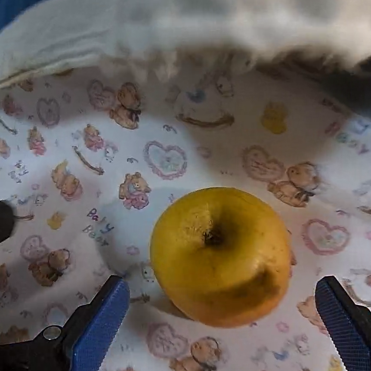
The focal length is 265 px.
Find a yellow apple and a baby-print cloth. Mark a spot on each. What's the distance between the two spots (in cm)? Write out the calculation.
Yellow apple: pixel (220, 255), depth ≈ 13.1 cm
Baby-print cloth: pixel (180, 156), depth ≈ 18.8 cm
Gap in the image plane ≈ 6.8 cm
Depth gap = 18.8 - 13.1 = 5.7 cm
Straight-line distance = √(gap in the image plane² + depth gap²) = √(6.8² + 5.7²) = 8.9 cm
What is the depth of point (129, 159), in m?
0.20
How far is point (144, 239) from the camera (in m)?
0.21
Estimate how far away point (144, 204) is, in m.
0.22
